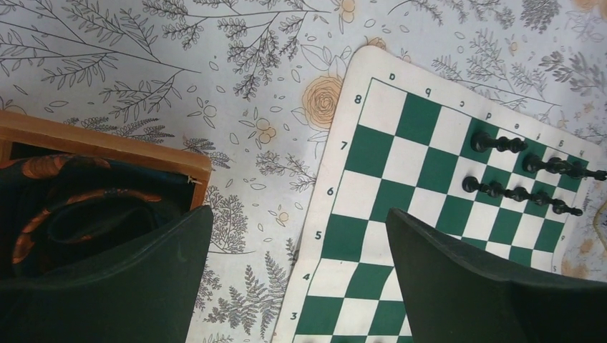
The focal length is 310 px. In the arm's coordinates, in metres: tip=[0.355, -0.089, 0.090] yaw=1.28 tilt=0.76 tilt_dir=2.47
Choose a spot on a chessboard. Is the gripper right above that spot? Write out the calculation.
Chessboard: pixel (435, 153)
Where the gripper would land: (263, 180)
Offset right in the picture ~ 0.153 m
Offset up in the picture ~ 0.016 m
Picture right, in the arm's axes = (cos(yaw), sin(yaw)) = (cos(1.28), sin(1.28)) = (0.287, 0.958)
Picture up, in the arm's axes = (-sin(yaw), cos(yaw)) = (-0.958, 0.287)
Move = offset right * picture right + offset up * picture up = 0.153 * (0.287, 0.958) + 0.016 * (-0.958, 0.287) = (0.029, 0.151) m
New position = tip + move = (0.355, -0.089) + (0.029, 0.151) = (0.384, 0.062) m
Distance to move = sqrt(0.029**2 + 0.151**2) = 0.154 m
Lined up (within 0.02 m)? 0.154 >= 0.02, so no
